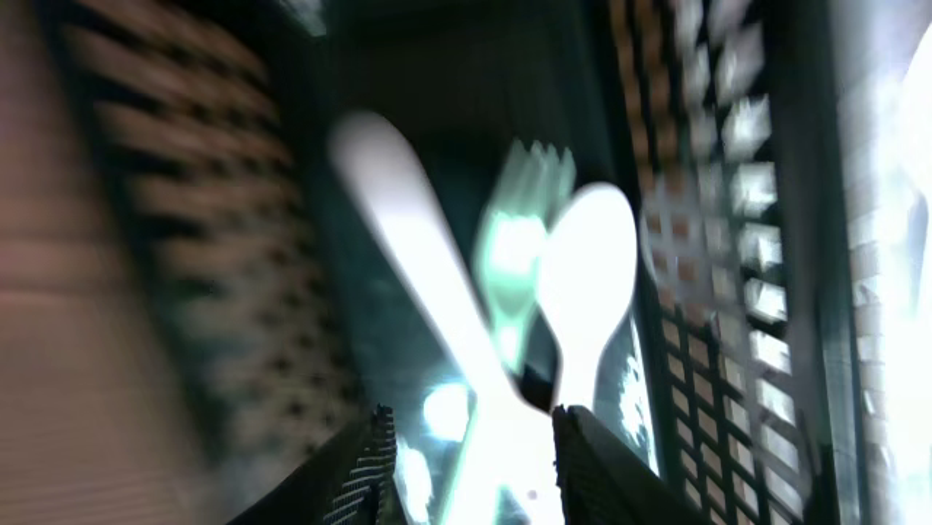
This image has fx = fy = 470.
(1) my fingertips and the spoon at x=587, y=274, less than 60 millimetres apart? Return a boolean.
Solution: false
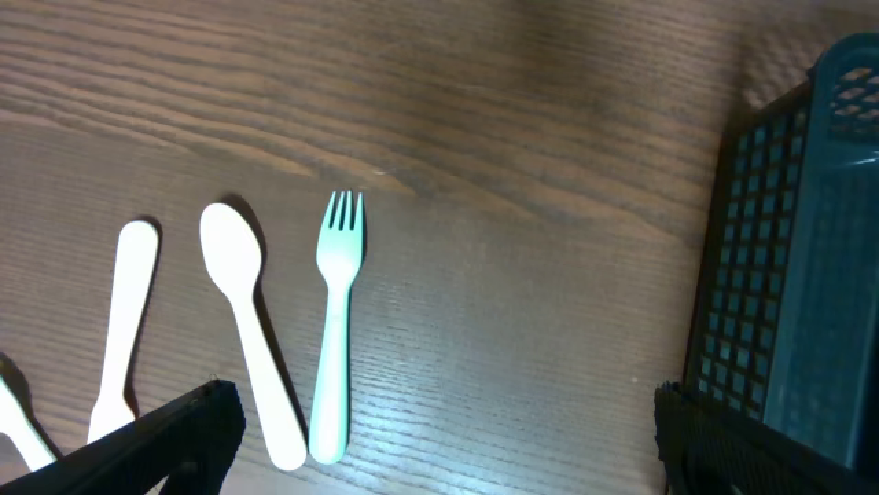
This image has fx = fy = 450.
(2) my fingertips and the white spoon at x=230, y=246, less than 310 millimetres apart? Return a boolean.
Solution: true
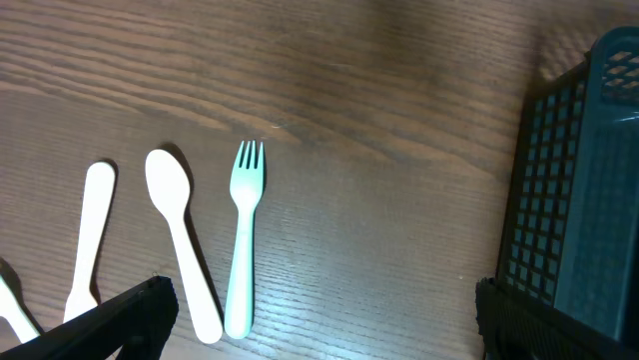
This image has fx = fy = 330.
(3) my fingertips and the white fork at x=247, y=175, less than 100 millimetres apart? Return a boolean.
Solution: false
